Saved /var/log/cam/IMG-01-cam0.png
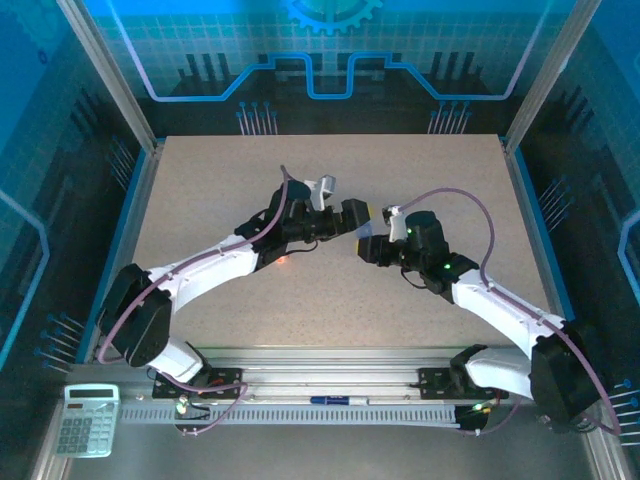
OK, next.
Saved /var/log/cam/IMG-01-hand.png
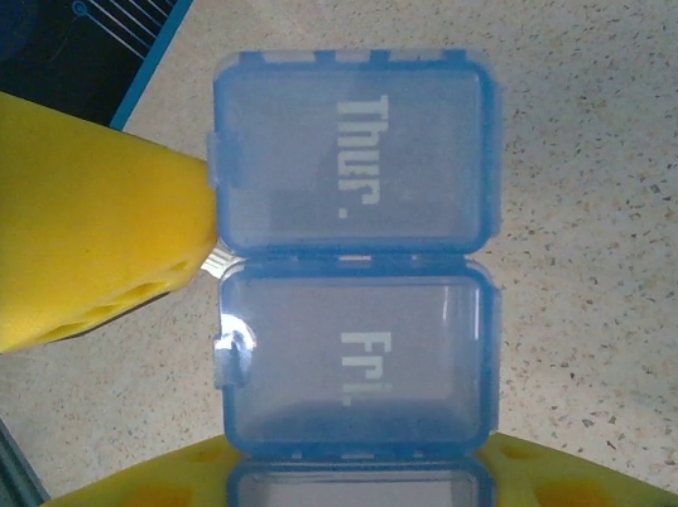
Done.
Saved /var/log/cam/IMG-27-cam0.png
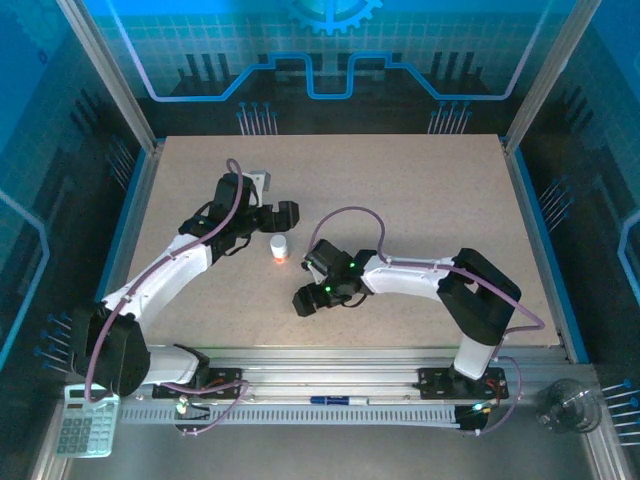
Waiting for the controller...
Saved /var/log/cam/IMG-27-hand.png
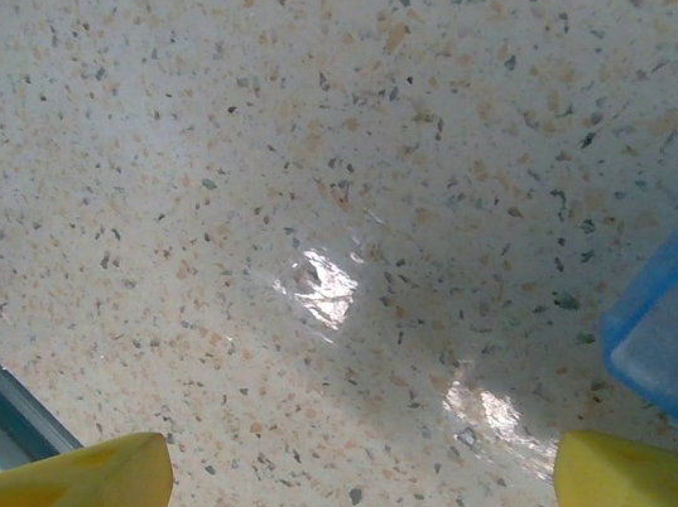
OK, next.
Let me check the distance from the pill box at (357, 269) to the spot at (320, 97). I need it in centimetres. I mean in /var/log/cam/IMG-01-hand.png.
Around 2.4 cm.
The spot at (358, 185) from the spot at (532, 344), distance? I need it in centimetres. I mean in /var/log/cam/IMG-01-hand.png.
They're about 19.4 cm apart.
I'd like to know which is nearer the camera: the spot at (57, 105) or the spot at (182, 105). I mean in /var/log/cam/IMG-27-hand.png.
The spot at (182, 105) is closer to the camera.
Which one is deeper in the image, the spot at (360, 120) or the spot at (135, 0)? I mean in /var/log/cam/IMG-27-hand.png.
The spot at (135, 0).
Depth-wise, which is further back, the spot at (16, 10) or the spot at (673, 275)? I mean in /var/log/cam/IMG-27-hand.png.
The spot at (16, 10) is the farther one.
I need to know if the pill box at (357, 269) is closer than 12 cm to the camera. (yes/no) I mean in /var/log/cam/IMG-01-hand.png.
yes
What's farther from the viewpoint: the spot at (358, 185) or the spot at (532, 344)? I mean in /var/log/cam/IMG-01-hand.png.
Probably the spot at (532, 344).
